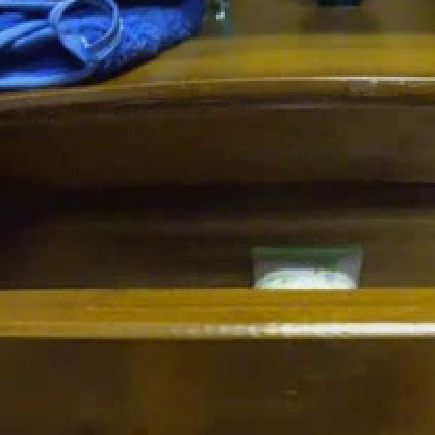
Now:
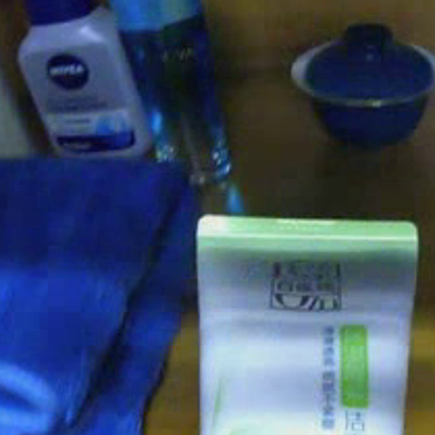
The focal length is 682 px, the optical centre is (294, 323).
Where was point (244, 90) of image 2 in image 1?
out of view
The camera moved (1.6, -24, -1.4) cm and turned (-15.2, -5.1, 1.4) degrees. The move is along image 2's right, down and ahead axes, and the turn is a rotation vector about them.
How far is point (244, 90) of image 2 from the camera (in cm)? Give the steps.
Same point in image 1: out of view, so can't triangulate
Estimated depth ≈ 39.6 cm
